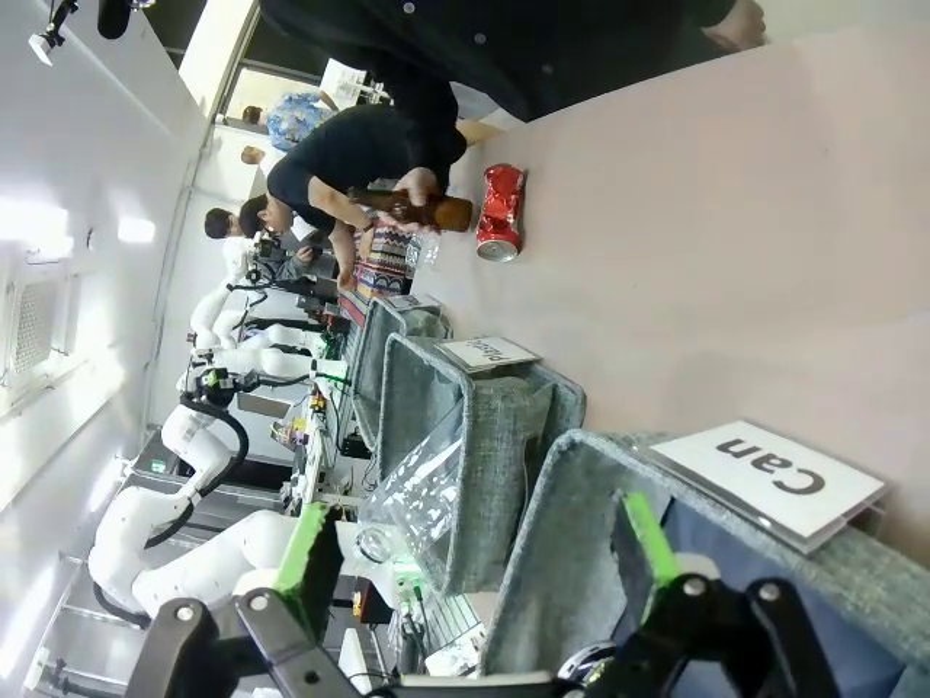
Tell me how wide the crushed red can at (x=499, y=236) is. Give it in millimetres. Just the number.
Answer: 49
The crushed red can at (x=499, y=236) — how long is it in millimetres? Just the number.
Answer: 128
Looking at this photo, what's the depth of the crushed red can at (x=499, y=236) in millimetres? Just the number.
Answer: 620
